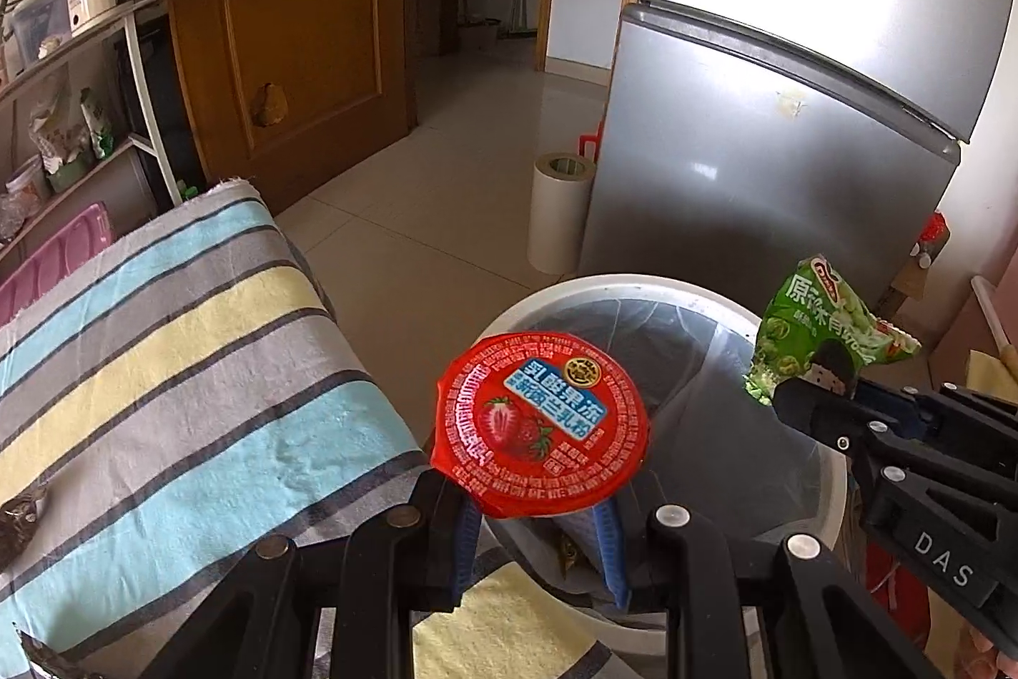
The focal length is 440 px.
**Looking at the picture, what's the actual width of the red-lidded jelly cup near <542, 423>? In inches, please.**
That'd be about 1.7 inches.

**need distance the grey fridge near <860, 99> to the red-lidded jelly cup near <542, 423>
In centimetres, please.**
53.7 centimetres or so.

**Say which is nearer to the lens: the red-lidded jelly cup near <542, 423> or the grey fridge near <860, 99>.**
The red-lidded jelly cup, by the look of it.

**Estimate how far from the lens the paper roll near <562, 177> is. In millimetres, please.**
The depth is 823 millimetres.

